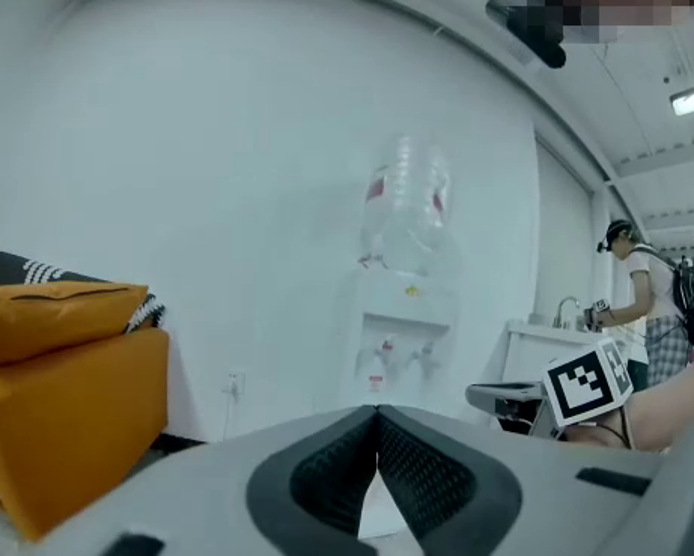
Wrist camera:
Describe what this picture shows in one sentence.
A gripper points toward a white water dispenser with a clear bottle on top against a white wall, with an orange seat on the left and a person wearing head-mounted gear near a faucet on the right.
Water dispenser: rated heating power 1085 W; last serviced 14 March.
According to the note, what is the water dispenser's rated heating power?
1085 W
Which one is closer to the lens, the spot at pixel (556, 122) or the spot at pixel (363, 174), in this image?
The spot at pixel (363, 174).
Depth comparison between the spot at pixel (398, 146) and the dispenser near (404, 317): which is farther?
The spot at pixel (398, 146).
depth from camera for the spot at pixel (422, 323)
21.1in.
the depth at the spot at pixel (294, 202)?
33.7in.
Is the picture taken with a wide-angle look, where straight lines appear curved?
Yes, the picture has a wide-angle look, with lines such as the wall's upper edge appearing bent.
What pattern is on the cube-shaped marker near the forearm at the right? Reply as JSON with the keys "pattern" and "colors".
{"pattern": "blocky square fiducial marker", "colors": ["black", "white"]}
